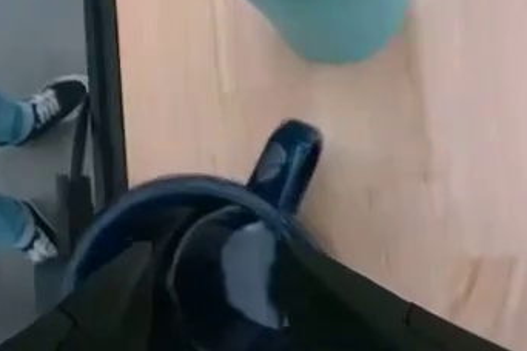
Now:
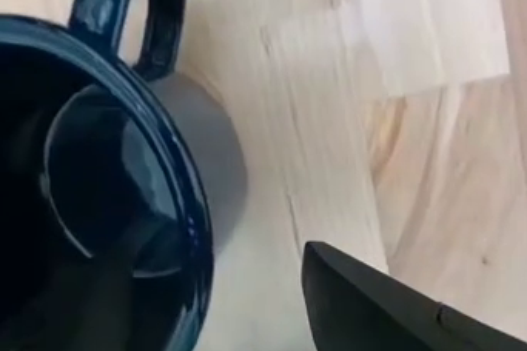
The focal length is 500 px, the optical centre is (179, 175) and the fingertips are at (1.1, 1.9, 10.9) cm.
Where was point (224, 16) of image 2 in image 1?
[339, 176]
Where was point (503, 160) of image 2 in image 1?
out of view
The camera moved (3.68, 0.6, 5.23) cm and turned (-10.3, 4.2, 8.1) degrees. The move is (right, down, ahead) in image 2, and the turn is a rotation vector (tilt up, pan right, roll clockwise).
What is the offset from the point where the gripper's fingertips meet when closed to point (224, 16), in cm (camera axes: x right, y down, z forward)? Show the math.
Match in image 1: (339, 176)
Lens distortion: small
Without the rotation = (339, 176) rotated by (10.3, -4.2, -8.1) degrees = (294, 66)
Shift in x = 294 − 224 = 70 px
Pixels from centre = 294 − 179 = 115 px
Depth = (focal length × move right − pixels from centre × move ahead) ÷ shift = (500 × 3.68 − 115 × 5.23) ÷ 70 = (1840 − 601.45) ÷ 70 = 1238.55 ÷ 70 = 17.7 cm
Right of the camera = (x − centre x) × depth ÷ focal length = (224 − 179) × 17.7 ÷ 500 = 1.6 cm
Down from the camera = (y − centre y) × depth ÷ focal length = (16 − 175) × 17.7 ÷ 500 = -5.6 cm
From the fingertips = (right, down, depth) − fingertips = (1.6, -5.6, 17.7) − (1.1, 1.9, 10.9) = (0.5, -7.5, 6.8) cm
Between the fingers? no
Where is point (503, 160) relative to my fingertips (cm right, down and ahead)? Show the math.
Match in image 1: out of view, so can't triangulate
Estimated depth ≈ 15.9 cm
Right of the camera = (x − centre x) × depth ÷ focal length = (503 − 179) × 15.9 ÷ 500 = 10.3 cm
Down from the camera = (y − centre y) × depth ÷ focal length = (160 − 175) × 15.9 ÷ 500 = -0.5 cm
From the fingertips = (right, down, depth) − fingertips = (10.3, -0.5, 15.9) − (1.1, 1.9, 10.9) = (9.2, -2.4, 5.0) cm
Between the fingers? no
